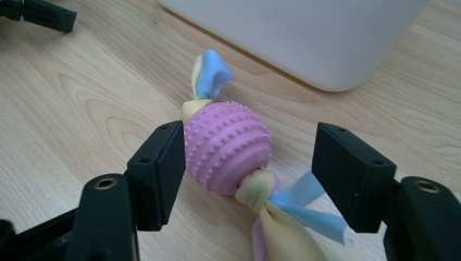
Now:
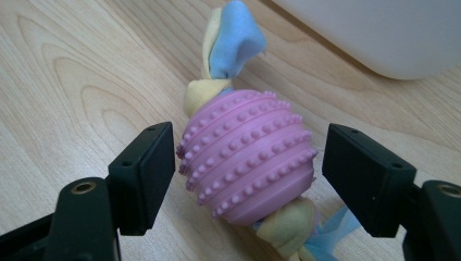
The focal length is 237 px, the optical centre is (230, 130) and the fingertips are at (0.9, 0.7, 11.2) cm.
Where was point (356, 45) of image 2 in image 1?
[300, 71]
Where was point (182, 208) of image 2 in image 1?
[183, 195]
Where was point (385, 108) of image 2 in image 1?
[330, 113]
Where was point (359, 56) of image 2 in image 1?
[304, 78]
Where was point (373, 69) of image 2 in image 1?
[316, 86]
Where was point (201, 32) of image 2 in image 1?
[190, 72]
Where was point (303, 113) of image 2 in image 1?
[269, 122]
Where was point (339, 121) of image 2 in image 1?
[298, 125]
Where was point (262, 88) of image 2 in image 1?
[234, 101]
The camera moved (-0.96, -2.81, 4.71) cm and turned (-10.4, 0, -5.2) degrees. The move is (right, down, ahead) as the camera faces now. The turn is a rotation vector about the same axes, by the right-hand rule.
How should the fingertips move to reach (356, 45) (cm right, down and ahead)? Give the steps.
Same point in image 1: (300, 71)
Lens distortion: small
Corrected for the turn = (300, 71) rotated by (10.4, 0, 5.2) degrees = (312, 30)
Disparity in x = 312 - 356 = -44 px
Pixels from centre = 312 - 230 = 82 px
Depth = (focal length * move right - pixels from centre * move ahead) / disparity = (237 * (-0.96) - 82 * 4.71) / (-44) = (-227.52 - 386.22) / (-44) = -613.74 / (-44) = 13.9 cm
Right of the camera = (x - centre x) * depth / focal length = (356 - 230) * 13.9 / 237 = 7.4 cm
Down from the camera = (y - centre y) * depth / focal length = (45 - 130) * 13.9 / 237 = -5.0 cm
Offset = (right, down, depth) - fingertips = (7.4, -5.0, 13.9) - (0.9, 0.7, 11.2) = (6.5, -5.7, 2.7) cm
Between the fingers? no
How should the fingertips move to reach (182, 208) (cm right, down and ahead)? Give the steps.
Same point in image 1: (183, 195)
Lens distortion: small
Corrected for the turn = (183, 195) rotated by (10.4, 0, 5.2) degrees = (181, 146)
Disparity in y = 146 - 208 = -62 px
Pixels from centre = 146 - 130 = 16 px
Depth = (focal length * move down - pixels from centre * move ahead) / disparity = (237 * (-2.81) - 16 * 4.71) / (-62) = (-665.97 - 75.36) / (-62) = -741.33 / (-62) = 12.0 cm
Right of the camera = (x - centre x) * depth / focal length = (182 - 230) * 12.0 / 237 = -2.4 cm
Down from the camera = (y - centre y) * depth / focal length = (208 - 130) * 12.0 / 237 = 3.9 cm
Offset = (right, down, depth) - fingertips = (-2.4, 3.9, 12.0) - (0.9, 0.7, 11.2) = (-3.3, 3.2, 0.8) cm
Between the fingers? no
